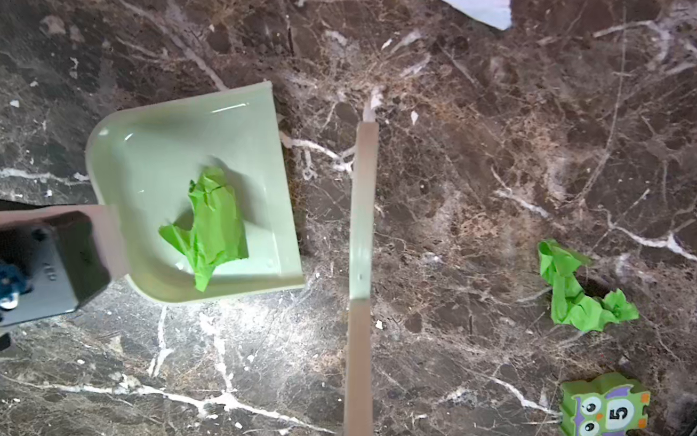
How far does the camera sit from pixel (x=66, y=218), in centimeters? The depth is 13.4 cm.
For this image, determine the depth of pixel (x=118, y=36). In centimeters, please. Around 26.6 cm.
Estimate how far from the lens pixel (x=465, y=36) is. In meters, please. About 0.269 m.
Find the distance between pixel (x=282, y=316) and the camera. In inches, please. 11.7 in, roughly.
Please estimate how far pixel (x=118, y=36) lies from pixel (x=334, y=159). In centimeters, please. 16.6 cm
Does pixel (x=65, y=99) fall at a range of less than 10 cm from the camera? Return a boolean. false
